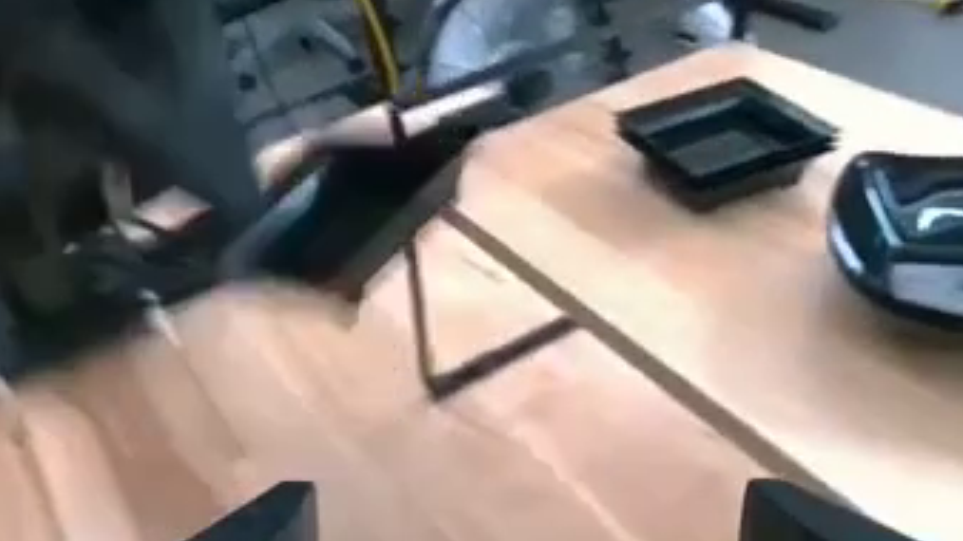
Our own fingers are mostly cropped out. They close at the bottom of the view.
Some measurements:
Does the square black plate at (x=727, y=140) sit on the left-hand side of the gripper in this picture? No
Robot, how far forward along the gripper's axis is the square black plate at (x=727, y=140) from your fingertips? Approximately 27.1 cm
